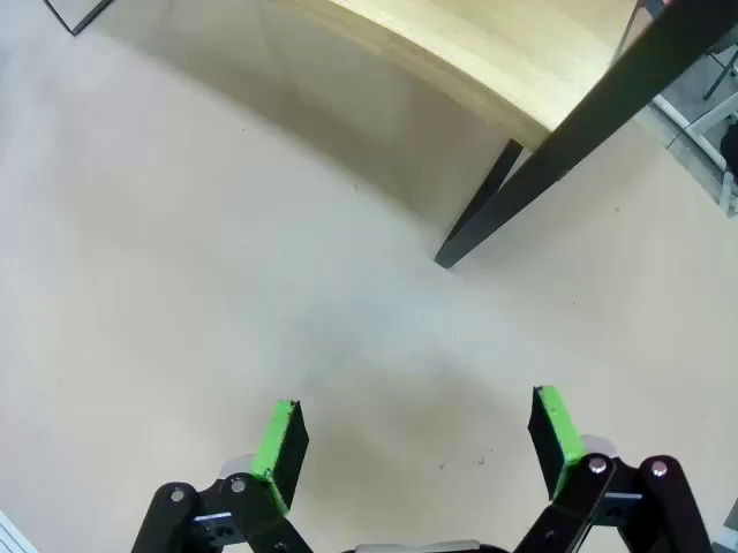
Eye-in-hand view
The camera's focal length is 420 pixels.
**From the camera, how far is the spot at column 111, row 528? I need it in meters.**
0.218 meters

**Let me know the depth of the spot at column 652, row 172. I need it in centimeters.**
24.4 centimeters

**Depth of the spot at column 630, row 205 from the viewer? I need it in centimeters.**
24.1 centimeters

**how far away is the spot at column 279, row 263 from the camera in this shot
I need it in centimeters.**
23.4 centimeters

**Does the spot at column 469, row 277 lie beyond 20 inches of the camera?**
no

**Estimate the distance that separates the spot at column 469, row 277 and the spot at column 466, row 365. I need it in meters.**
0.051 meters

